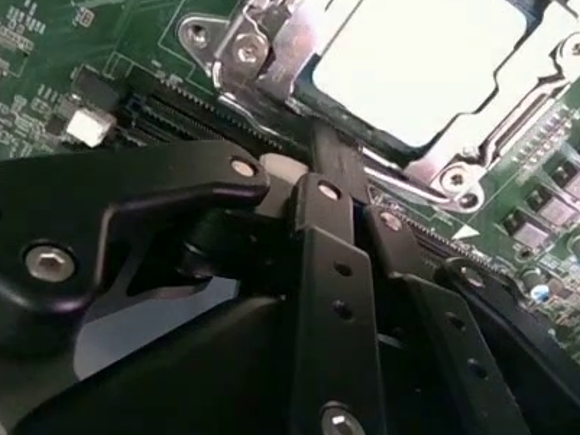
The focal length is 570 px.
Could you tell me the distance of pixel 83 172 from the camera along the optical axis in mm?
88

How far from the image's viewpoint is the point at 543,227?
180mm

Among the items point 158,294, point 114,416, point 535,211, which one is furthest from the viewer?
point 535,211

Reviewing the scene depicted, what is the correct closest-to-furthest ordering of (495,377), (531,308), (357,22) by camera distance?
(495,377)
(357,22)
(531,308)

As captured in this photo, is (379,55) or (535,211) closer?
(379,55)

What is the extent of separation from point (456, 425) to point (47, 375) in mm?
52

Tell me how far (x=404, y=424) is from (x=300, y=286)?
0.076 feet

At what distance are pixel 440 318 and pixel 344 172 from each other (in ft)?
0.170

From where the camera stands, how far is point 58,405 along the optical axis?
0.061 metres

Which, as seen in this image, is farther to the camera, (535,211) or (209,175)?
(535,211)

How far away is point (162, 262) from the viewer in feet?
0.349

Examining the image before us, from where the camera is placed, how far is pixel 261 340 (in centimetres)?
8.2

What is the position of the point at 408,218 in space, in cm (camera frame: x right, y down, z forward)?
(3.7, 0.0, 17.9)

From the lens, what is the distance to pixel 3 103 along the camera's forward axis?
15.0 cm

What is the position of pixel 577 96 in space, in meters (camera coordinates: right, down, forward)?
(0.080, -0.034, 0.159)

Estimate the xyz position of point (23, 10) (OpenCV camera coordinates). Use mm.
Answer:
(-66, -51, 137)

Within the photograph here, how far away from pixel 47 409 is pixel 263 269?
0.178 ft

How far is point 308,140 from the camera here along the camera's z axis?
0.157 meters

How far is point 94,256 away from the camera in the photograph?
0.075 m

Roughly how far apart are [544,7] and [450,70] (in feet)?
0.086

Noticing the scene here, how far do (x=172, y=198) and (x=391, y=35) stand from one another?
0.074m

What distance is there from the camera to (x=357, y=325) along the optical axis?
0.271 feet
